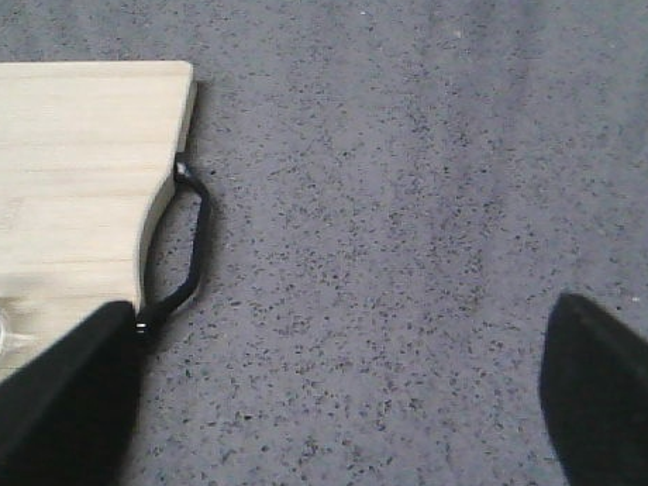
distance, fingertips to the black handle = 197 mm.
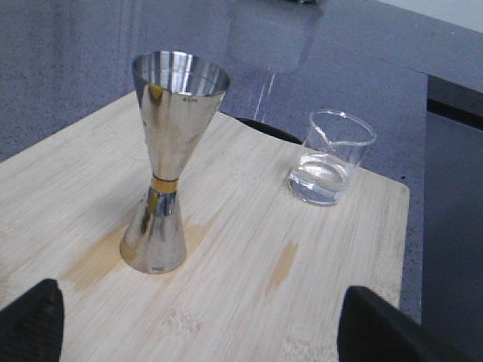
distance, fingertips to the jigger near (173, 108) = 97 mm.
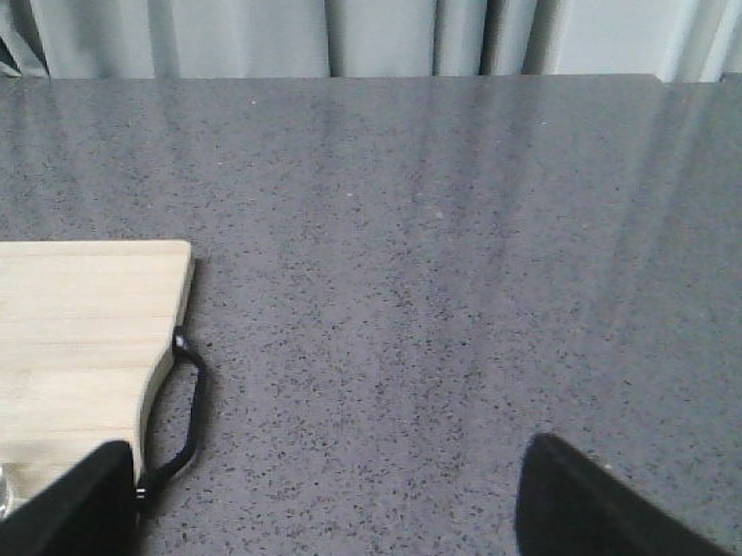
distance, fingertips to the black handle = 200 mm.
